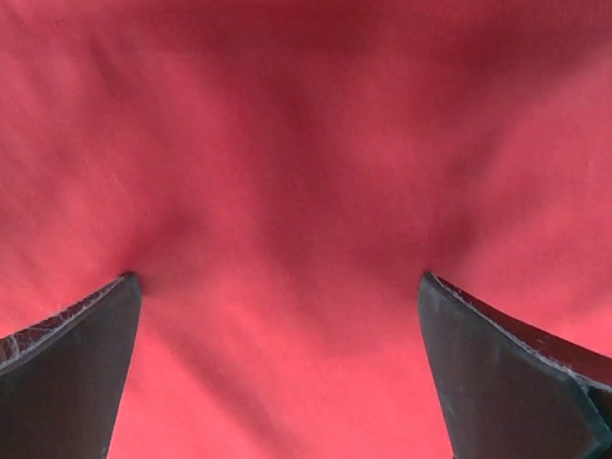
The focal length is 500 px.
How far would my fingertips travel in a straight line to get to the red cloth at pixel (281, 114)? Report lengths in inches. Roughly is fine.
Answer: The fingertips are 2 inches from the red cloth at pixel (281, 114).
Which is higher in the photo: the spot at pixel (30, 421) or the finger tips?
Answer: In the photo, the finger tips appear higher than the spot at pixel (30, 421).
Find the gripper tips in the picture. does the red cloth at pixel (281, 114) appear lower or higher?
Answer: In the picture, the red cloth at pixel (281, 114) appears higher than the gripper tips.
